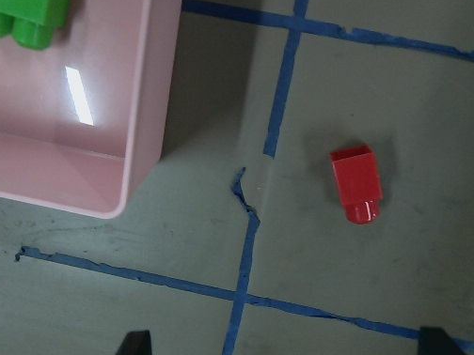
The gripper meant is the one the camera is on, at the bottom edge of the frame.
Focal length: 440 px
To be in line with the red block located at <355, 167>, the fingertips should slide 6.6cm to the right.
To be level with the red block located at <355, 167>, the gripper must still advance 17.0cm.
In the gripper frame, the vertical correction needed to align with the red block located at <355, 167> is 5.0cm up.
